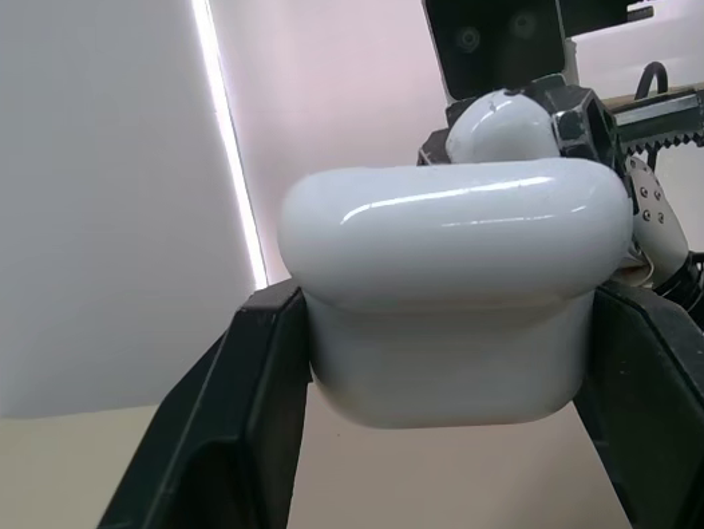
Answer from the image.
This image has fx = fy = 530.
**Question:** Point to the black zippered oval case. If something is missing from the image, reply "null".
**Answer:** null

**Question:** Let me know whether the white case at <455, 284> exceeds 8 centimetres in width. If something is missing from the image, reply "null".
**Answer:** nope

